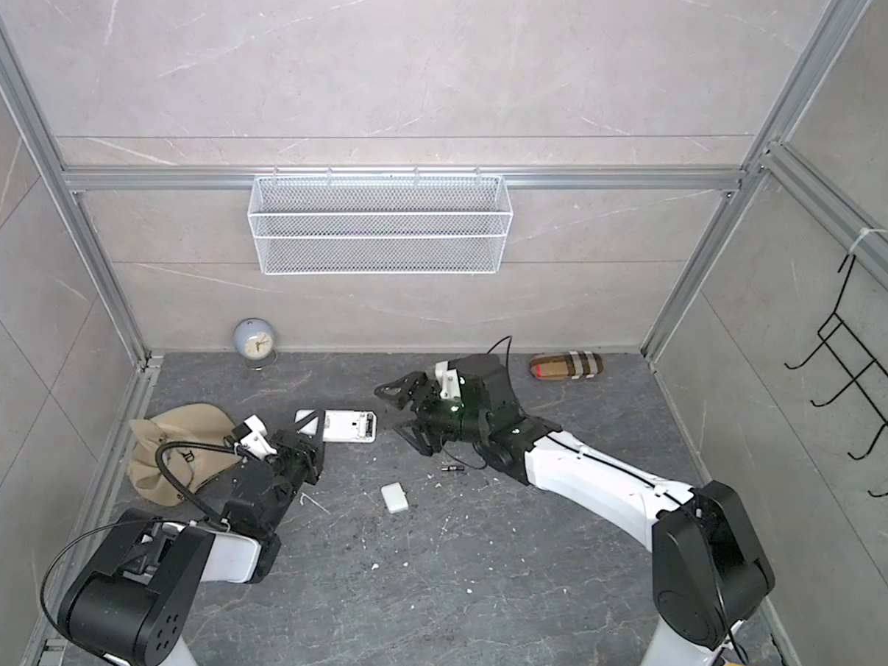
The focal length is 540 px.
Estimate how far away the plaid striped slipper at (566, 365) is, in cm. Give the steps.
True span ≈ 16.0 cm
Endpoints: (529, 365), (603, 365)
Span in the image = 603 - 529 = 74 px
Depth = focal length · true span / span in the image = 540 · 16.0 / 74 = 116.8 cm
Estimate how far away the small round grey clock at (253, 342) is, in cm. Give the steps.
True span ≈ 12.3 cm
Endpoints: (253, 315), (253, 369)
Span in the image = 369 - 315 = 54 px
Depth = focal length · true span / span in the image = 540 · 12.3 / 54 = 123.0 cm
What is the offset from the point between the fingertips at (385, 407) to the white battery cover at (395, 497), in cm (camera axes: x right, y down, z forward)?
2.2, 16.8, 12.8
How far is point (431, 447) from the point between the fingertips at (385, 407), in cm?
10.4
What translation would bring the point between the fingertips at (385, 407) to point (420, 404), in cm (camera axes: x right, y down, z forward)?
4.8, -0.6, -10.0
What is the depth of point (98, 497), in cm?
103.9
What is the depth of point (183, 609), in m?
0.503
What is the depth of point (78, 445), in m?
1.029
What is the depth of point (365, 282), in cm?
112.5
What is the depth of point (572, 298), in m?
1.154
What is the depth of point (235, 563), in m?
0.650
